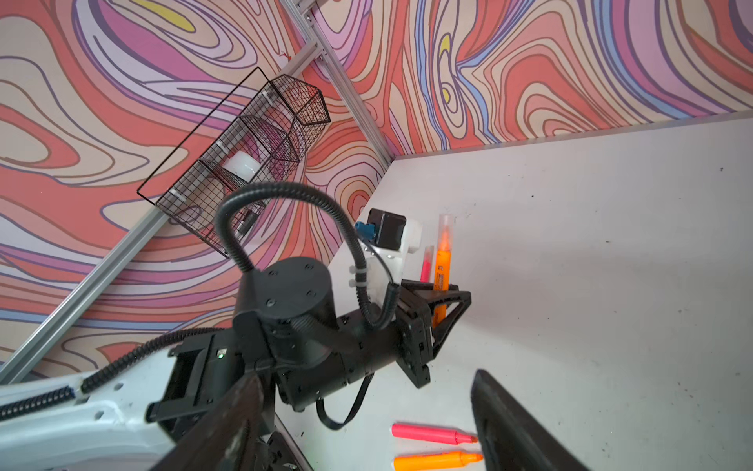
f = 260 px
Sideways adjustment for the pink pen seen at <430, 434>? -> Right by 96 mm.
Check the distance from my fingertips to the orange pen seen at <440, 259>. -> ~207 mm.
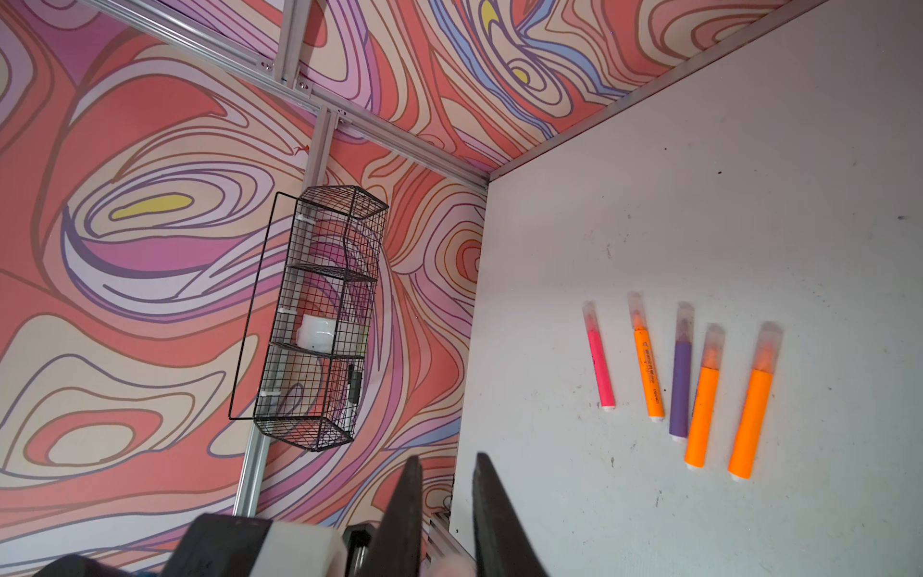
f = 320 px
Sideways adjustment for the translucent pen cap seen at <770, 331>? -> Right by 307 mm.
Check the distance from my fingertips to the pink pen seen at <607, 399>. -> ~395 mm.
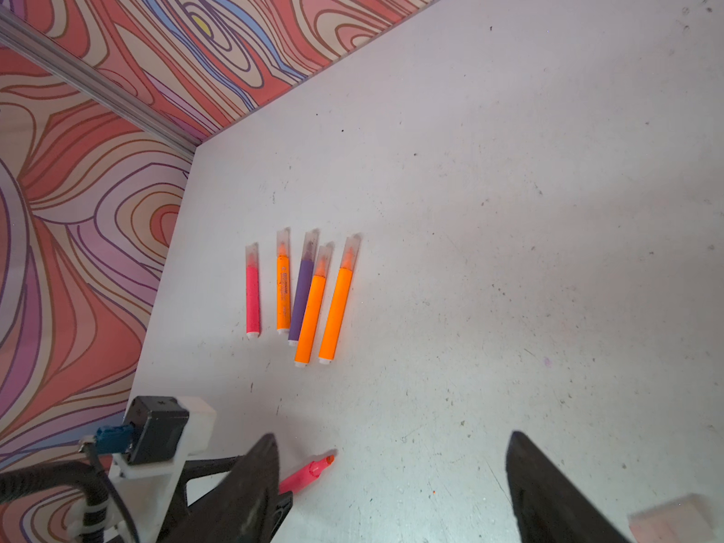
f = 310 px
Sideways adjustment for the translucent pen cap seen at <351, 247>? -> Left by 37 mm.
